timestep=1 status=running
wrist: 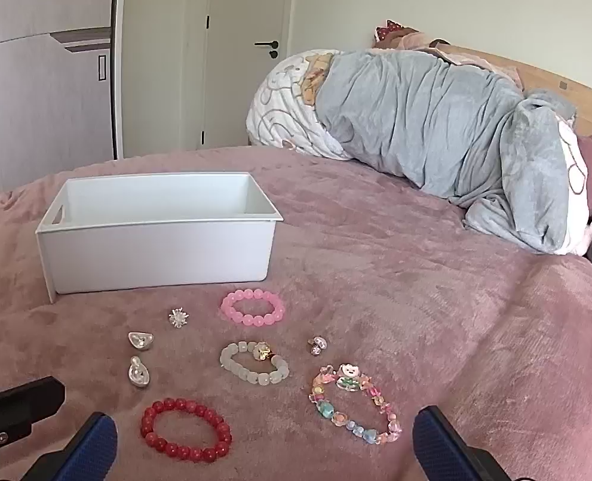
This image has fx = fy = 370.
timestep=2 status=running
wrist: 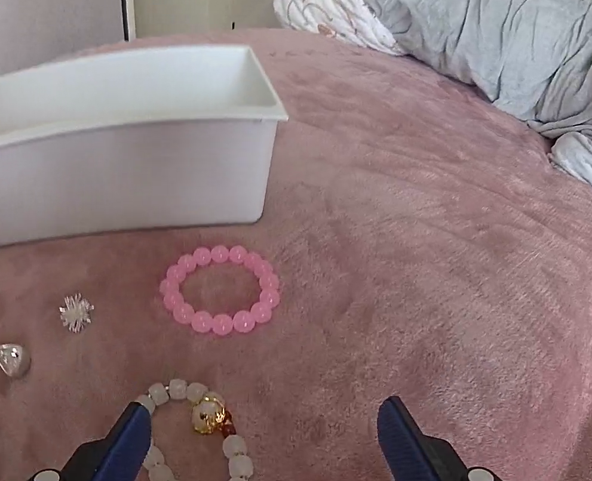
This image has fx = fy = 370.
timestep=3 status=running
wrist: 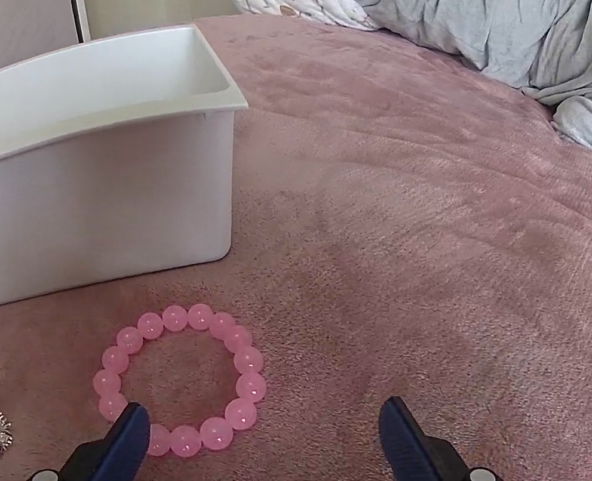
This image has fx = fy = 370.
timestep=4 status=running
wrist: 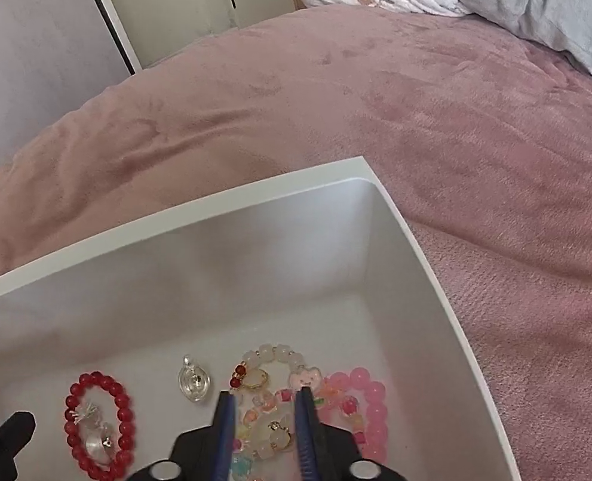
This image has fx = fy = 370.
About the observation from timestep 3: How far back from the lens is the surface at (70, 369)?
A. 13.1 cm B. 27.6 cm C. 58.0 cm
A.
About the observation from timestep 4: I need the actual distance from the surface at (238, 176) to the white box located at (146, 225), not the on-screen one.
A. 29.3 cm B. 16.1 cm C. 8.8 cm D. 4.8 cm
B.
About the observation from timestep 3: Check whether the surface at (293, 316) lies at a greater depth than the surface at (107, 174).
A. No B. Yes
B.
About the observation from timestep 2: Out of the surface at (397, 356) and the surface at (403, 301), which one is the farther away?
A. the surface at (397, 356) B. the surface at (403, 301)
B.
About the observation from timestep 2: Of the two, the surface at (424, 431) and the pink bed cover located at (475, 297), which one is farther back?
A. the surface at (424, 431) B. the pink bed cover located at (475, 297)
B.
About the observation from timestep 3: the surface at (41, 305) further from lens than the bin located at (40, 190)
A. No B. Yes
B.
